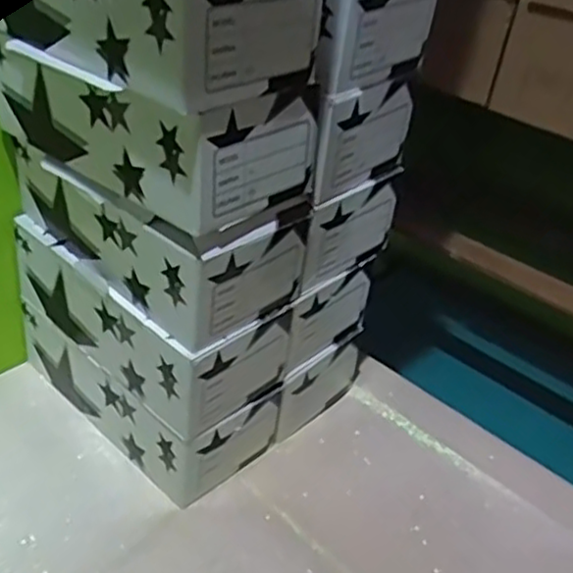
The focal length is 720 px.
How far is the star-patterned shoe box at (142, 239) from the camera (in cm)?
63.9
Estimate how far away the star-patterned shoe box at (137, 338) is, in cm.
68.2
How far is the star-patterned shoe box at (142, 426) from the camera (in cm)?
73.6
